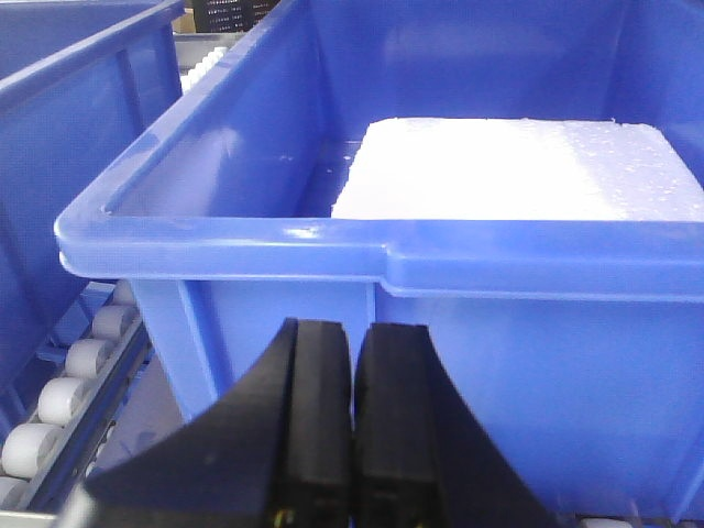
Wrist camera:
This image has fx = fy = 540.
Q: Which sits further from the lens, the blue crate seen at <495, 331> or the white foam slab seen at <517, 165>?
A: the white foam slab
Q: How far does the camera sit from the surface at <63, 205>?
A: approx. 0.383 metres
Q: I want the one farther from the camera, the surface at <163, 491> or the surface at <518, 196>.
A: the surface at <518, 196>
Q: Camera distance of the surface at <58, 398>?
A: approx. 0.333 metres
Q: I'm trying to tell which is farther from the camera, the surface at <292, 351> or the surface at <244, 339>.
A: the surface at <244, 339>
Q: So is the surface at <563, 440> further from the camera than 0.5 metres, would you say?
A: no
